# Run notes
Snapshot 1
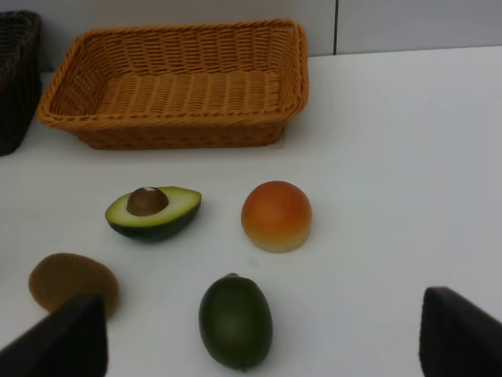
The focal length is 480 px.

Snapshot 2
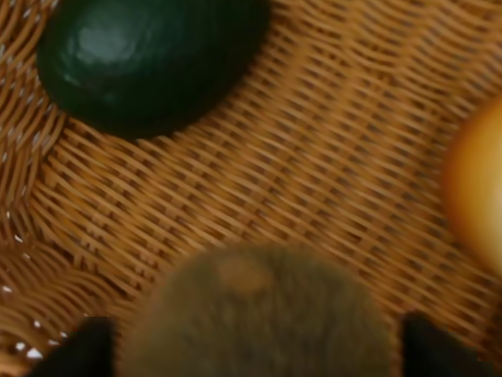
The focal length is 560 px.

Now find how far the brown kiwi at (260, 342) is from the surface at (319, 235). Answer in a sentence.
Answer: I get 107 millimeters.
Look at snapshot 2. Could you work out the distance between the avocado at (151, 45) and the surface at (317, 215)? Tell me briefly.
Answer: 84 millimeters or so.
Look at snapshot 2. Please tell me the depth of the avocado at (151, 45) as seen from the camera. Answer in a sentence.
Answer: That's 178 millimeters.
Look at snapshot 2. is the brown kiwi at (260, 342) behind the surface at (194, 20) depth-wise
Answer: No.
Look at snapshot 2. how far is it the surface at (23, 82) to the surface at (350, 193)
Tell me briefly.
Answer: Looks like 123 millimeters.
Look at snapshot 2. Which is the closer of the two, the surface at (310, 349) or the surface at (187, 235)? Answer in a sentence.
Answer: The surface at (310, 349) is nearer the lens.
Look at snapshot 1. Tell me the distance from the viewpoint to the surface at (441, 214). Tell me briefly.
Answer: 480 millimeters.
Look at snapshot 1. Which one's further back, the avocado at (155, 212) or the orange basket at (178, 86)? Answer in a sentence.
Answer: My answer is the orange basket.
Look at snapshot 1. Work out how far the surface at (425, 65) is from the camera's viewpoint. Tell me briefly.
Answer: About 651 millimeters.
